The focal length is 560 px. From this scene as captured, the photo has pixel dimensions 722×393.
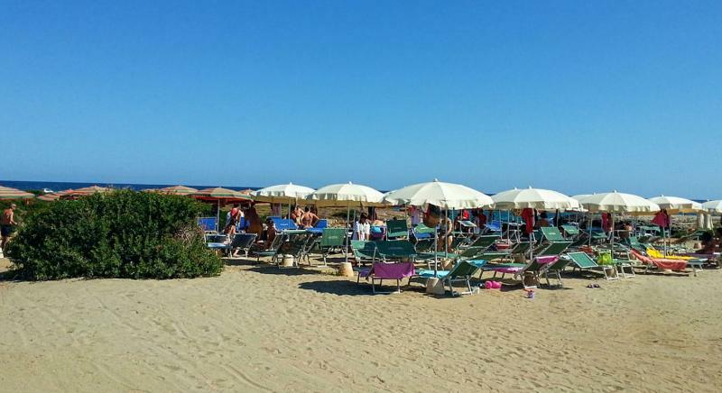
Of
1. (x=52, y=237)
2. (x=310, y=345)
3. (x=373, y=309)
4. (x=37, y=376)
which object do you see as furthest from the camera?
(x=52, y=237)

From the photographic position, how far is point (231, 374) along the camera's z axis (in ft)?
15.2

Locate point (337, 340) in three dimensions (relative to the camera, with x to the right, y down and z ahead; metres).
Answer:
(-0.25, 1.48, 5.80)

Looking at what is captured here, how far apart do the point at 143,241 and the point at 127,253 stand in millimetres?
317

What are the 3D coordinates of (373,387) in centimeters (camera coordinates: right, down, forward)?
(10, 151, 446)

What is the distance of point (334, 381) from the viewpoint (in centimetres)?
455

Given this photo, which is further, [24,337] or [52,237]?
[52,237]

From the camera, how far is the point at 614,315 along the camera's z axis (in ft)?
24.8

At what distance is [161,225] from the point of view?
955 centimetres

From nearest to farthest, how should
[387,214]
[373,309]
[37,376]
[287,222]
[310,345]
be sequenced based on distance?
[37,376]
[310,345]
[373,309]
[287,222]
[387,214]

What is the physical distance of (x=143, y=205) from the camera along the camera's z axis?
9625 millimetres

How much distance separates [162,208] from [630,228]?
45.3 ft

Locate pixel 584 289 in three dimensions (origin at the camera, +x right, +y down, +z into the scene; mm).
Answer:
(3793, 1586, 9562)

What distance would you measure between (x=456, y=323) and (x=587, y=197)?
27.5 ft

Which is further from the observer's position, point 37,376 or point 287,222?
point 287,222

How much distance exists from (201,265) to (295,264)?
2.44 metres

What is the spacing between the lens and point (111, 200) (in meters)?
9.70

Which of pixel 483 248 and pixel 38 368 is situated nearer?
pixel 38 368

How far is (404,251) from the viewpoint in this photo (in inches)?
343

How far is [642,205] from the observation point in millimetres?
12508

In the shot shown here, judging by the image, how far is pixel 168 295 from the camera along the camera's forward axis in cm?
776

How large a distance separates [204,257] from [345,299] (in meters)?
2.86

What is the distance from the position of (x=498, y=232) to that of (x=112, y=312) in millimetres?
15985
